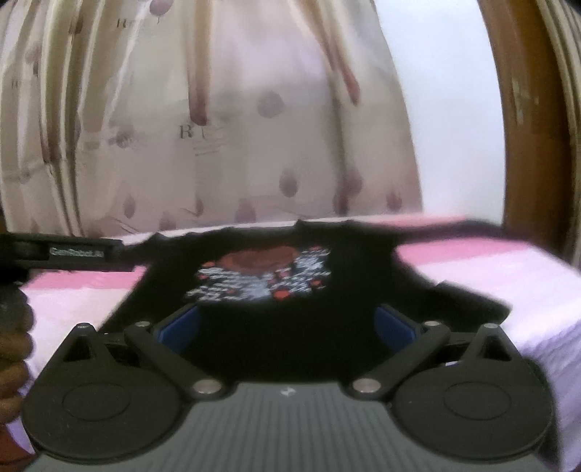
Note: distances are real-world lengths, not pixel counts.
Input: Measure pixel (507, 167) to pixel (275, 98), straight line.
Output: 817 mm
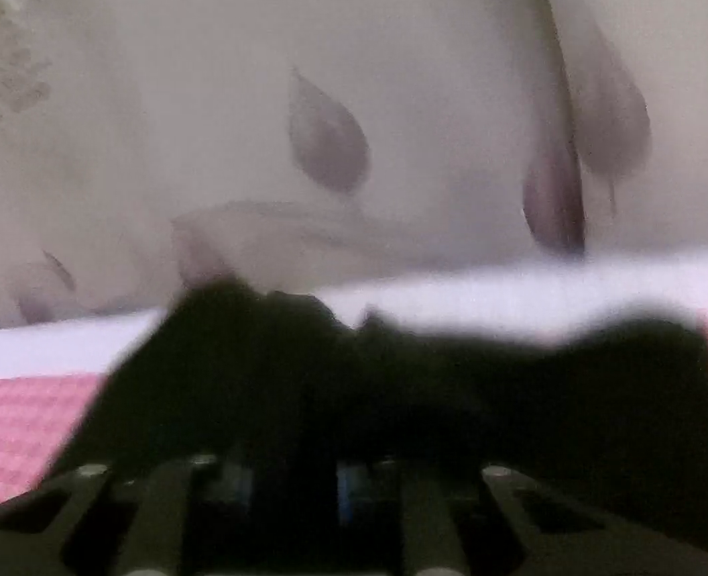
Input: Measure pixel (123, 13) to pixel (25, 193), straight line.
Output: 195 mm
